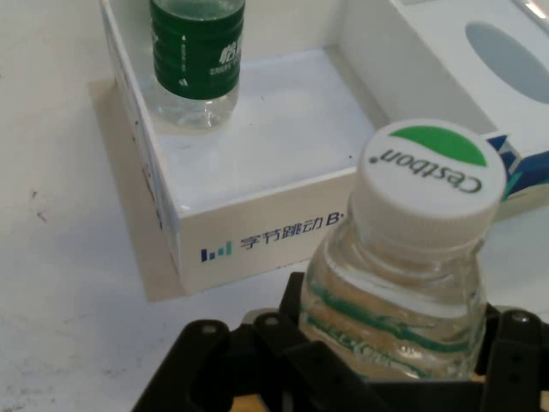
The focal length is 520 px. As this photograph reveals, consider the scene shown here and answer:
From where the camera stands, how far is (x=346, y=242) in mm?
146

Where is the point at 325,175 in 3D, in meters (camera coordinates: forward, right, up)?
(0.265, 0.026, 0.015)

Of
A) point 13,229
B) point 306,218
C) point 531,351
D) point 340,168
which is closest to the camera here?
point 531,351

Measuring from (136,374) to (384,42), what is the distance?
27.9 cm

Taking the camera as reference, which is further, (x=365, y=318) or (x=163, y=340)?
(x=163, y=340)

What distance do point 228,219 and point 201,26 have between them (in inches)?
4.95

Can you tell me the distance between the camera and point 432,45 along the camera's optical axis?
0.333 meters

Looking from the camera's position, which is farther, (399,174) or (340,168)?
(340,168)

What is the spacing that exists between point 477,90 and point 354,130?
101 millimetres

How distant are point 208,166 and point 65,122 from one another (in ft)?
0.380

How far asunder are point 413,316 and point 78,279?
9.09 inches

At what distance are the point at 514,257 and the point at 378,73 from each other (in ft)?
0.541

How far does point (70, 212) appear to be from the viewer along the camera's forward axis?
1.115ft

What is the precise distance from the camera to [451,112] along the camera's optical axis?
32.5cm

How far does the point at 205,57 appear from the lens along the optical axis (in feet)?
1.068

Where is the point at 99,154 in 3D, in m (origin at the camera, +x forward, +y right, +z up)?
(0.372, -0.126, 0.037)

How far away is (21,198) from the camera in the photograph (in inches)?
13.54

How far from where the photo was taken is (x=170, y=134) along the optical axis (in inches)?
15.05

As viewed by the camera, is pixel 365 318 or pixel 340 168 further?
pixel 340 168

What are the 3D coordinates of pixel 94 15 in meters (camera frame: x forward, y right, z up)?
(0.472, -0.162, 0.171)

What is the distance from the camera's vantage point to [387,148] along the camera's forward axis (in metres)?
0.140

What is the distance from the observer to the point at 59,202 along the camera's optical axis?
344 mm

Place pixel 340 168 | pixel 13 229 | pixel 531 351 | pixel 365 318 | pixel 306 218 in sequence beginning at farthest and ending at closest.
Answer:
pixel 340 168
pixel 13 229
pixel 306 218
pixel 365 318
pixel 531 351
